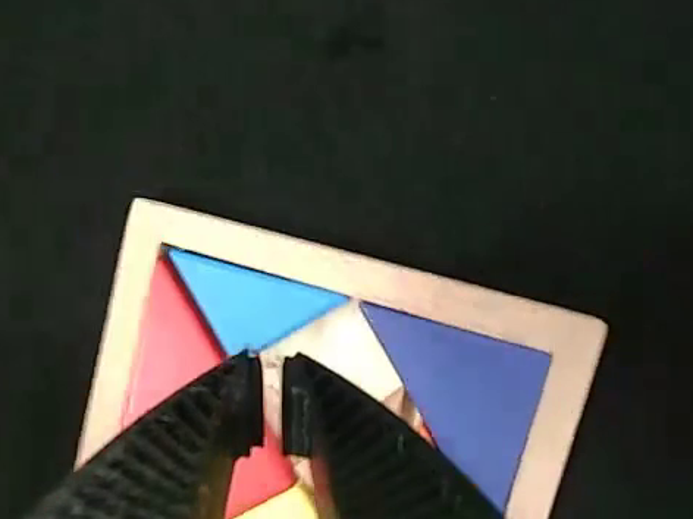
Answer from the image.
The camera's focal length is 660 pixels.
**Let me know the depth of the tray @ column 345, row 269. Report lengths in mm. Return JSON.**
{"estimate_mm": 172}

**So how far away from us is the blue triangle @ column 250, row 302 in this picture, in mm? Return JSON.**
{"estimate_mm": 175}

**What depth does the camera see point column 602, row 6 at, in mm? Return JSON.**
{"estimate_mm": 166}

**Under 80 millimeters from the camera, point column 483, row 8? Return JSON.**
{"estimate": false}

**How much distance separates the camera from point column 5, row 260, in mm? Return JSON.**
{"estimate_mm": 184}

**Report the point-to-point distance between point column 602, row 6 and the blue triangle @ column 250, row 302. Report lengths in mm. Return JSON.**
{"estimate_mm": 112}

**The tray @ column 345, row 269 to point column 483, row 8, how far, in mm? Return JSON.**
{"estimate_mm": 72}

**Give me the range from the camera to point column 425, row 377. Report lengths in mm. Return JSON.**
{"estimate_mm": 171}

